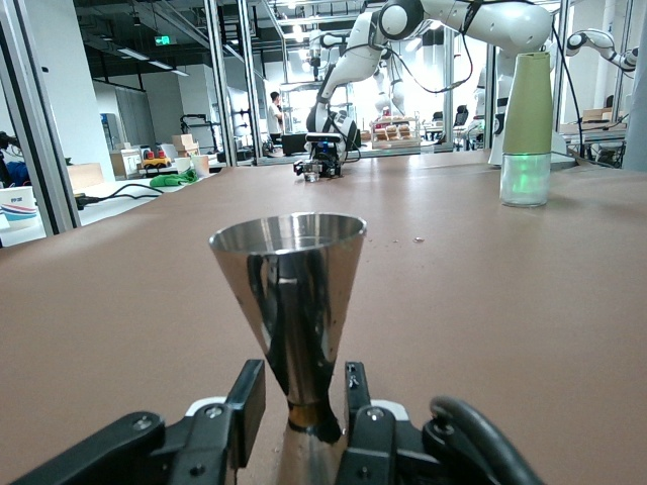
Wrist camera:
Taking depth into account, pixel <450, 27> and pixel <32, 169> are 1.01 meters apart.
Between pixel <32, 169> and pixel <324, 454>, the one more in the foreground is pixel <324, 454>.
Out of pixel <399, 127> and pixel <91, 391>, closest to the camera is pixel <91, 391>.
